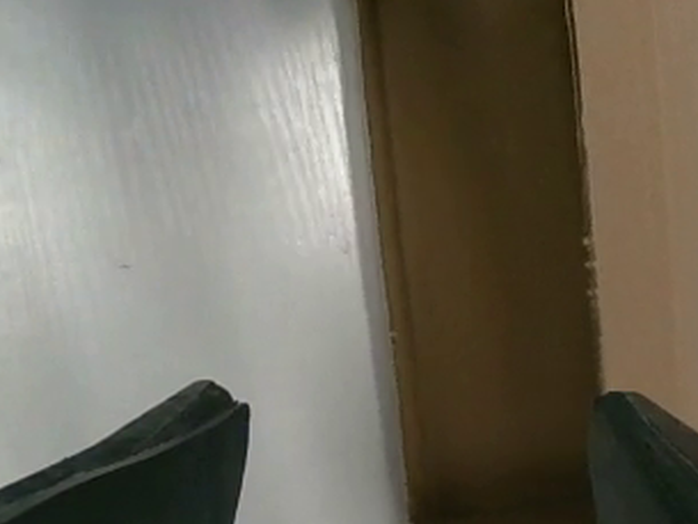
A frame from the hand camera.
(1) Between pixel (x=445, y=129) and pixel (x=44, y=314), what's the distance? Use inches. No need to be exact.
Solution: 5 inches.
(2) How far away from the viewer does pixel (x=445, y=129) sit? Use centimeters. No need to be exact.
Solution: 29 centimeters.
